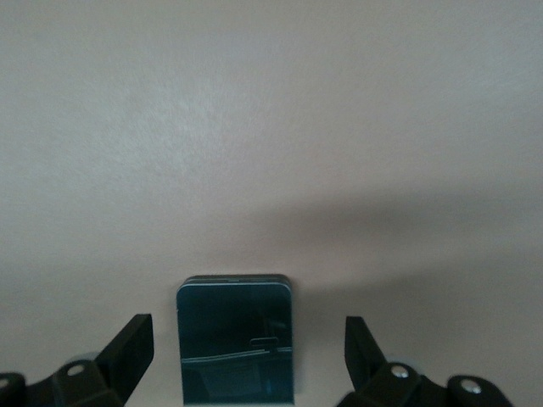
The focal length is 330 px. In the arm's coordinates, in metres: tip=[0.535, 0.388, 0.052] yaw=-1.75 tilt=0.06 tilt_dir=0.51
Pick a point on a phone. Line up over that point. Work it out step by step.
Phone: at (234, 318)
Where the gripper would land: (258, 297)
Gap right in the picture ≈ -0.015 m
Gap up in the picture ≈ -0.013 m
Picture right, in the arm's axes = (cos(yaw), sin(yaw)) = (cos(-1.75), sin(-1.75)) = (-0.178, -0.984)
Picture up, in the arm's axes = (-sin(yaw), cos(yaw)) = (0.984, -0.178)
Move = gap right × picture right + gap up × picture up = -0.015 × (-0.178, -0.984) + (-0.013) × (0.984, -0.178) = (-0.010, 0.017) m
Target = tip + move = (0.535, 0.388) + (-0.010, 0.017) = (0.525, 0.405) m
Length of the move = √((-0.010)² + 0.017²) = 0.01972 m
Lined up already (within 0.02 m)? 0.01972 < 0.02, so yes
